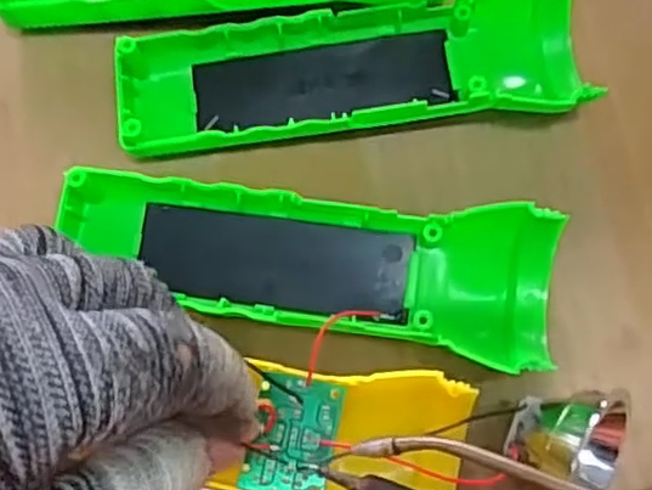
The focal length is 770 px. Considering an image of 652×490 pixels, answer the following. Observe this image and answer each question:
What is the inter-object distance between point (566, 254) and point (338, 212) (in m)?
0.083

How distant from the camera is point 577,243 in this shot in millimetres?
271

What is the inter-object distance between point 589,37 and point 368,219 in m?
0.121

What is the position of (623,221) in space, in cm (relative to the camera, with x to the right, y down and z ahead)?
(10.5, -0.8, 27.3)

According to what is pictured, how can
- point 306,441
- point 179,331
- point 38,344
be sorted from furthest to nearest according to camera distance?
point 306,441 > point 179,331 > point 38,344

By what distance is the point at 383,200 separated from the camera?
273mm

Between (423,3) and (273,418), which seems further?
(423,3)

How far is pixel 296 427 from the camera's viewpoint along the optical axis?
22.4cm

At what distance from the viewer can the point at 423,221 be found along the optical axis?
0.246 meters

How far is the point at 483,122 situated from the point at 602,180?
0.047 meters

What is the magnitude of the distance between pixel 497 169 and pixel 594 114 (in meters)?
0.042

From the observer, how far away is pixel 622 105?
285 mm

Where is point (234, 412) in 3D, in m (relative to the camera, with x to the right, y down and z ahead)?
(-0.023, 0.041, 0.189)

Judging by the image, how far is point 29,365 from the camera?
14.1cm

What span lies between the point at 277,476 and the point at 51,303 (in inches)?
3.77

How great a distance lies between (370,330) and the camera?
0.239 meters

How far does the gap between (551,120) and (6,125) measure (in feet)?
0.653

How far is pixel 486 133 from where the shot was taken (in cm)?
28.1

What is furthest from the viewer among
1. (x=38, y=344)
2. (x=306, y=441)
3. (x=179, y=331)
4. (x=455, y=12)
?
(x=455, y=12)

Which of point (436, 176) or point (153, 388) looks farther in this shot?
point (436, 176)

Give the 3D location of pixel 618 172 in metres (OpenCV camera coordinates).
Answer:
(0.106, -0.026, 0.278)

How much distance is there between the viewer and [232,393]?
0.606 feet

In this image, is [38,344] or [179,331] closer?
[38,344]
